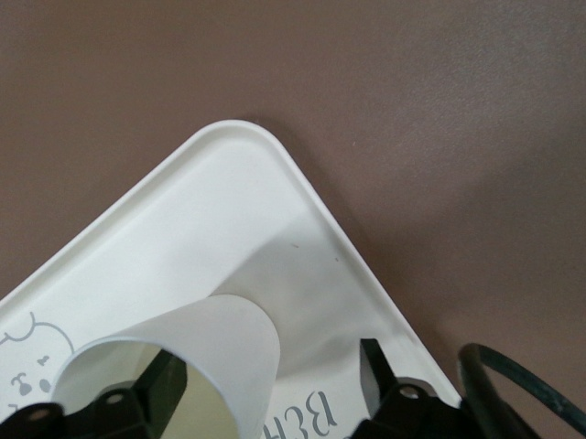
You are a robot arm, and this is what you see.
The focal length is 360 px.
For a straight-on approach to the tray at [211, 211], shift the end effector 3.4 cm left and 6.1 cm up.
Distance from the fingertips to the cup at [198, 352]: 4.8 cm.
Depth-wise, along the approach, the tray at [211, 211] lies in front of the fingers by 3.7 cm.
